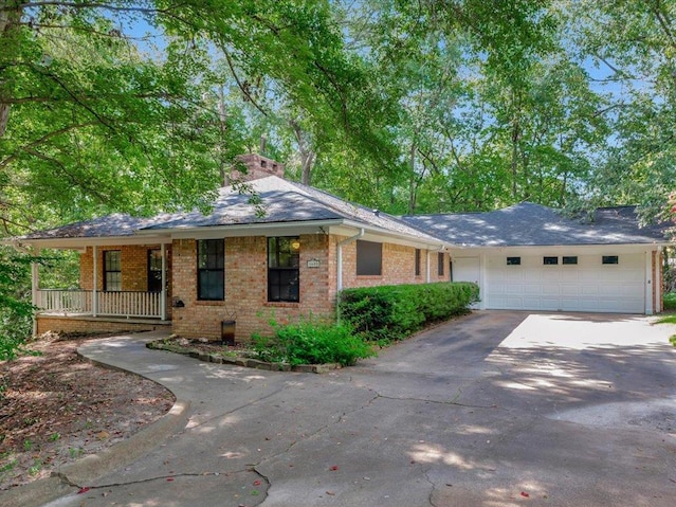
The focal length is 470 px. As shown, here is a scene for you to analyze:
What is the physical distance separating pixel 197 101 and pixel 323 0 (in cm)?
265

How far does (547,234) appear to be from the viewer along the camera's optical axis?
19.1m

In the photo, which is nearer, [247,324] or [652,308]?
[247,324]

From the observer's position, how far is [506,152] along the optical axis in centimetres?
3211

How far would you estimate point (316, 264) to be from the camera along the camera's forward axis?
10.3 meters

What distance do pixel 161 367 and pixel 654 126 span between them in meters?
20.3

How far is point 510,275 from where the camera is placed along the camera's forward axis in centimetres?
1974

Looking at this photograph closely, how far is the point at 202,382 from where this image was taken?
7.14m

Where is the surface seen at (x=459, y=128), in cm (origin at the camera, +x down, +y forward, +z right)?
(-833, 3125, 812)

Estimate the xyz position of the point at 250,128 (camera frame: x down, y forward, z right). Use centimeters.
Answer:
(-814, 3052, -573)

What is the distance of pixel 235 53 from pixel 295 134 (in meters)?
21.9

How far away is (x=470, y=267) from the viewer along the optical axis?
20194 millimetres

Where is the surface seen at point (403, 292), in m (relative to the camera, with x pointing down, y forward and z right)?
(0.95, 11.32, 1.59)

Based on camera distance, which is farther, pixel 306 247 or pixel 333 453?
pixel 306 247

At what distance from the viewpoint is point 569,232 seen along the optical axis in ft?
62.1

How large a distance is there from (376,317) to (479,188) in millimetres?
22946

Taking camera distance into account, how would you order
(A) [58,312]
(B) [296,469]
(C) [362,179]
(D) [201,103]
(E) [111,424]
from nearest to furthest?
(B) [296,469] < (E) [111,424] < (D) [201,103] < (C) [362,179] < (A) [58,312]

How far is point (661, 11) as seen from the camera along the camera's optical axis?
18682 mm

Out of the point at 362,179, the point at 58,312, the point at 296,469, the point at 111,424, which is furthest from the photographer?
the point at 58,312

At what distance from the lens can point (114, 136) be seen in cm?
776

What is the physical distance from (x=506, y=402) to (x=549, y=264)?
1448cm

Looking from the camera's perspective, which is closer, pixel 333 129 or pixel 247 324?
pixel 333 129

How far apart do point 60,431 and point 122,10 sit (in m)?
5.72
